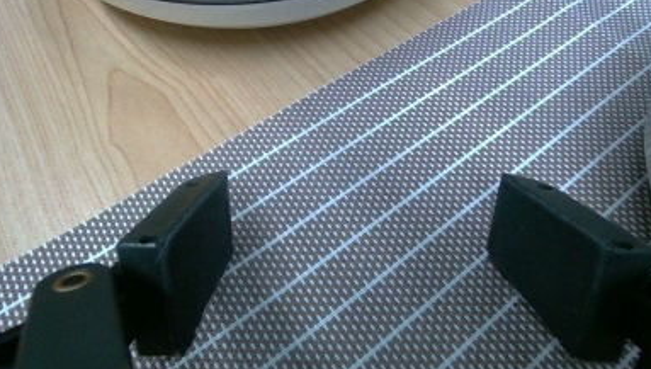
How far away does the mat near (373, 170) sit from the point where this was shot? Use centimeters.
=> 11.5
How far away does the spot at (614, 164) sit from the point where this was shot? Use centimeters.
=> 11.7
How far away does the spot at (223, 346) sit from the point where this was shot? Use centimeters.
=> 9.2
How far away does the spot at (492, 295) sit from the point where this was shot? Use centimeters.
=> 9.8
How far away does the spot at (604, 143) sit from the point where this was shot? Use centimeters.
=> 12.1
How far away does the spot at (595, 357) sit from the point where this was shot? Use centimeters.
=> 6.6
